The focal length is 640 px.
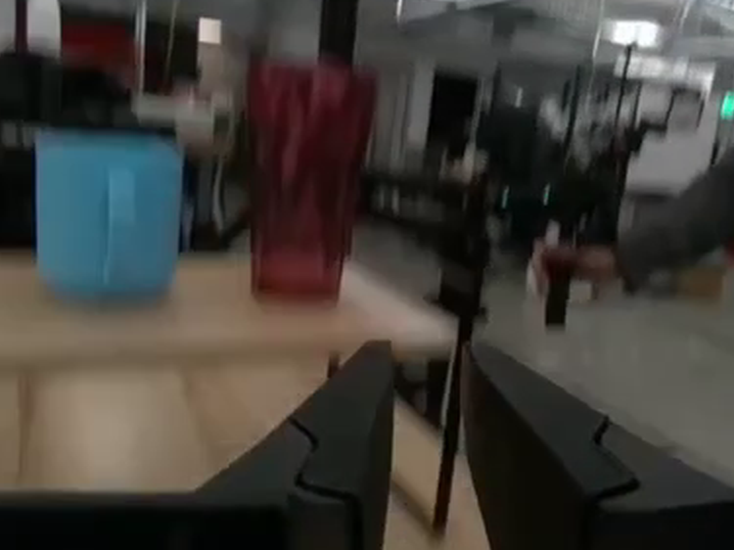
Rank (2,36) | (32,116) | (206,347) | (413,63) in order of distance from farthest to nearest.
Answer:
(413,63) → (2,36) → (32,116) → (206,347)

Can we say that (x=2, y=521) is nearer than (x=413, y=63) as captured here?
Yes

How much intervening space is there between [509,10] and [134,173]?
477.9 cm

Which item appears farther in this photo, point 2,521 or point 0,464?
point 0,464

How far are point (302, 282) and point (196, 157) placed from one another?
2.41 m

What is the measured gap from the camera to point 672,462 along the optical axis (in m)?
0.07

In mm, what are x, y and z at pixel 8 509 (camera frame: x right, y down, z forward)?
(-20, 13, 35)

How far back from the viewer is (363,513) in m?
0.06

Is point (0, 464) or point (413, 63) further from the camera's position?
point (413, 63)

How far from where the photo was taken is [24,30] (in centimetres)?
235.5

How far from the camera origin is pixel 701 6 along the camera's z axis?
4.42m

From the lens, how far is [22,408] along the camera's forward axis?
1.872 feet

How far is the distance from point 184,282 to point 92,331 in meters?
0.13

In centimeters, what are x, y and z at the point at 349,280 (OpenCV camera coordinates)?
(-1.4, 0.5, 52.4)

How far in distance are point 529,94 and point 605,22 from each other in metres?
0.74

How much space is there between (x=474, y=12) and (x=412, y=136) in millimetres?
1003

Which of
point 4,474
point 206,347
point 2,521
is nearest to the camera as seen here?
point 2,521

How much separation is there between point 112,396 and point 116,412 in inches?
1.44

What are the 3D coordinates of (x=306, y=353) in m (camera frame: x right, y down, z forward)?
(-0.034, 0.045, 0.364)

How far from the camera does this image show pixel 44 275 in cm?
38.2

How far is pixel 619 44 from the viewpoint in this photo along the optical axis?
457.3 centimetres

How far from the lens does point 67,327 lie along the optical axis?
0.35m

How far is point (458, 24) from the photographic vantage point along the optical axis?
15.260 ft
